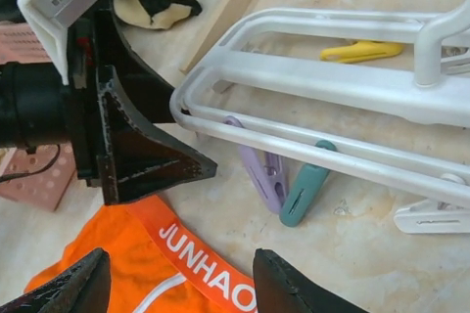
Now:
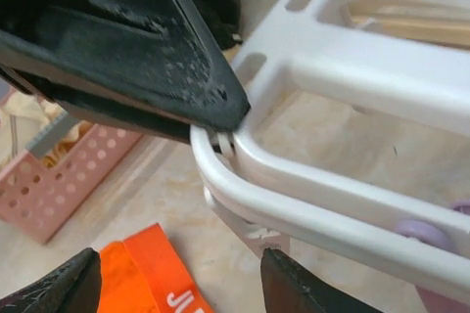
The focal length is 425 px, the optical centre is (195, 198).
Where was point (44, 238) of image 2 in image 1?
[52, 206]
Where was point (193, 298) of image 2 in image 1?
[177, 228]
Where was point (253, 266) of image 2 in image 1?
[217, 195]
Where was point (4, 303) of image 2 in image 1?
on the gripper
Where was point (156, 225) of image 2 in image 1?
hidden
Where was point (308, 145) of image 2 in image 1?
[245, 86]
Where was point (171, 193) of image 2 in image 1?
hidden
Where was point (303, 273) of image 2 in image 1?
on the gripper
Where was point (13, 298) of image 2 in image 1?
on the gripper
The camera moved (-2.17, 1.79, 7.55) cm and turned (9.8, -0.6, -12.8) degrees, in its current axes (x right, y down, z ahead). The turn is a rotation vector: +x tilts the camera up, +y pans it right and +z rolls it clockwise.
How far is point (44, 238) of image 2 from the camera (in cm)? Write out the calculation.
In image 1: (52, 206)
Lens distortion: small
Corrected for the turn = (52, 206) rotated by (-9.8, 0.6, 12.8) degrees = (49, 247)
Shift in y = 247 - 238 = 9 px, too small to triangulate
Depth ≈ 39.9 cm
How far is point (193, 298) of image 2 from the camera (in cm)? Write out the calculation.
In image 1: (177, 228)
Lens distortion: small
Corrected for the turn = (177, 228) rotated by (-9.8, 0.6, 12.8) degrees = (166, 298)
Shift in x = 166 - 193 = -27 px
Pixels from centre = 166 - 195 = -29 px
Depth = (focal length * move right - pixels from centre * move ahead) / shift = (425 * (-2.17) - (-29) * 7.55) / (-27) = (-922.25 - (-218.95)) / (-27) = -703.3 / (-27) = 26.0 cm
